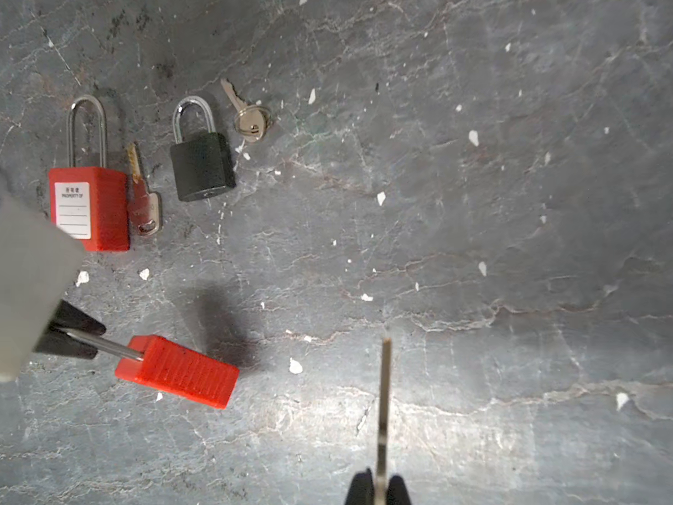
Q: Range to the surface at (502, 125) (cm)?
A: Depth: 16.6 cm.
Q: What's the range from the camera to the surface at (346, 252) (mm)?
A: I'd say 195 mm.
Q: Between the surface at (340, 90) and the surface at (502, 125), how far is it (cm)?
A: They're about 8.2 cm apart.
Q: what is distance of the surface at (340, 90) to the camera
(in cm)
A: Close to 19.6 cm.
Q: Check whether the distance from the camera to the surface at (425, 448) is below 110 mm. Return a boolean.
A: False
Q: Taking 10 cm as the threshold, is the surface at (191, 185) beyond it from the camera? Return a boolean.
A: True
